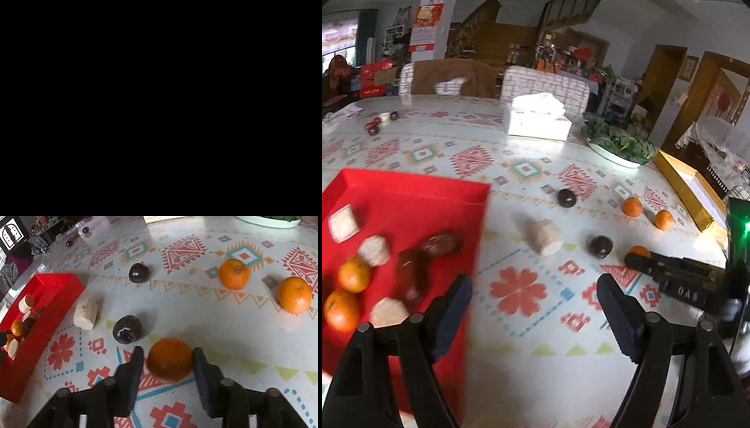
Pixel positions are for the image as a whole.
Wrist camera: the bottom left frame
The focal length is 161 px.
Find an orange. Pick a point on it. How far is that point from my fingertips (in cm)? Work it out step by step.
Where the fingertips would meet: pixel (167, 354), depth ≈ 12.9 cm
Orange: pixel (170, 359), depth ≈ 10.2 cm
Forward = object depth - fingertip depth = 10.2 - 12.9 = -2.7 cm
Right of the fingertips ≈ 0.2 cm
Down from the fingertips ≈ -0.4 cm
Total distance = √(forward² + right² + down²) = √((-2.7)² + 0.2² + (-0.4)²) = 2.7 cm
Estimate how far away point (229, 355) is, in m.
0.121
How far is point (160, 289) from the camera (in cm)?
19.2
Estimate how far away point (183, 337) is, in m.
0.143
